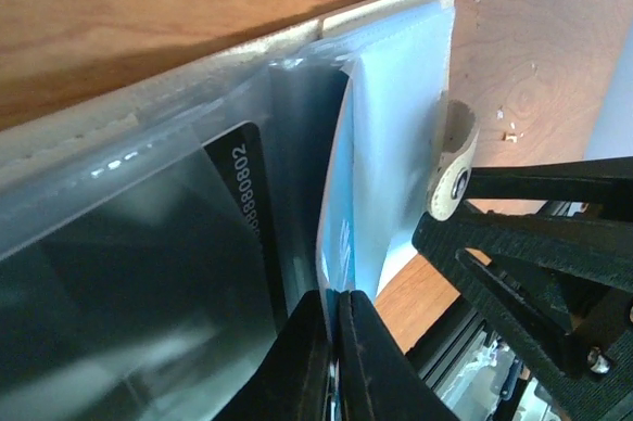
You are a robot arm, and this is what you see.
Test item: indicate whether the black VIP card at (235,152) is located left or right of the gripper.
Left, no doubt.
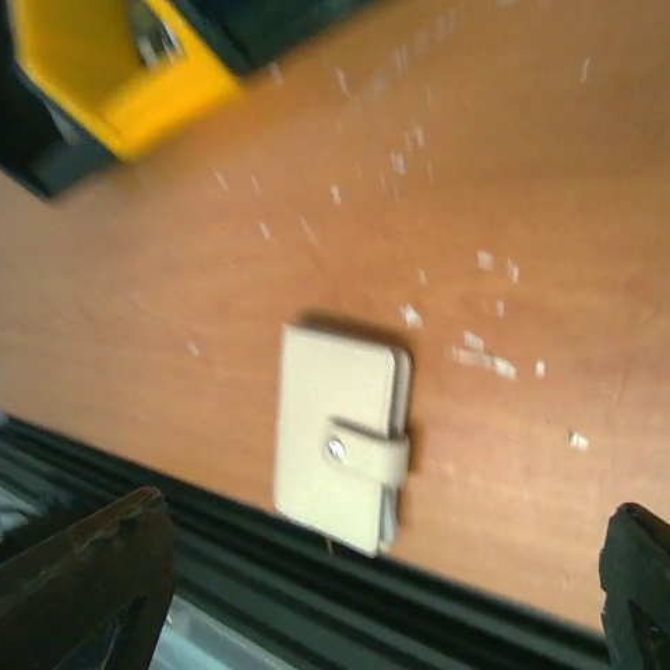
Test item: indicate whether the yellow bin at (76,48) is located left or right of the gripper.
Left, no doubt.
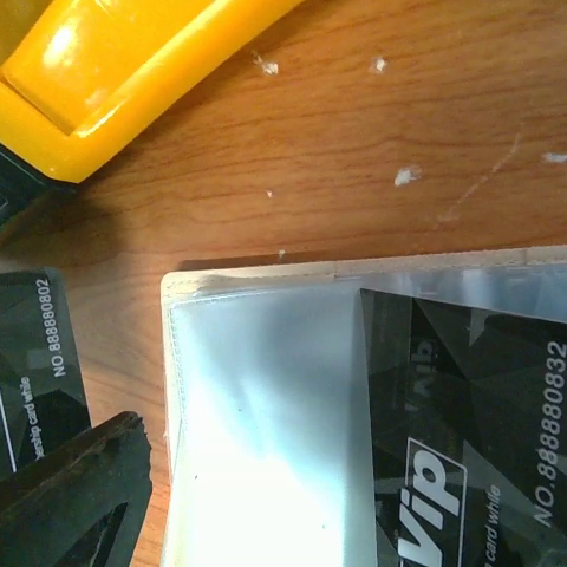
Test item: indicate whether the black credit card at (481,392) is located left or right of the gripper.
Right, no doubt.
